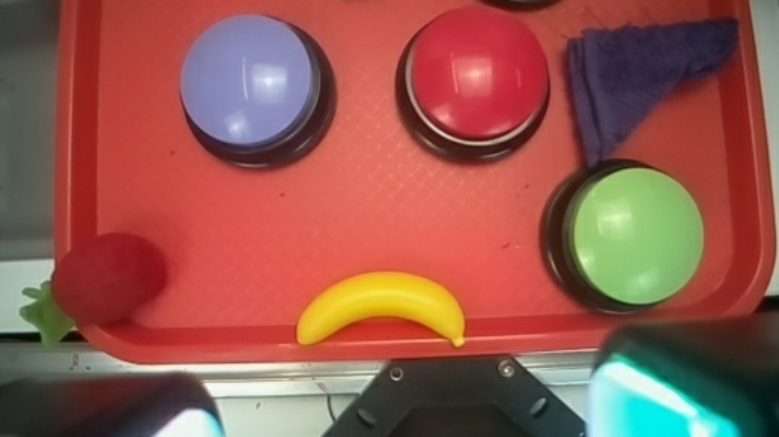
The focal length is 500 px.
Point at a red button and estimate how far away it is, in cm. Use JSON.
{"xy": [477, 80], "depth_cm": 25.4}
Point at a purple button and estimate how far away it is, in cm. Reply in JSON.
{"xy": [250, 92], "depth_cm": 25.0}
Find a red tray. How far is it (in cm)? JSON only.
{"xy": [256, 242], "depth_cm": 28.2}
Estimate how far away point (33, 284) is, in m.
0.284
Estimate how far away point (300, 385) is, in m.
0.279
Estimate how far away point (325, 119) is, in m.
0.273
